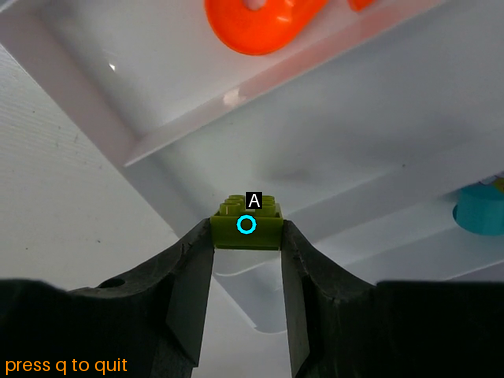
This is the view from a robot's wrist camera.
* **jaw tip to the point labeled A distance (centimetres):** 1.1
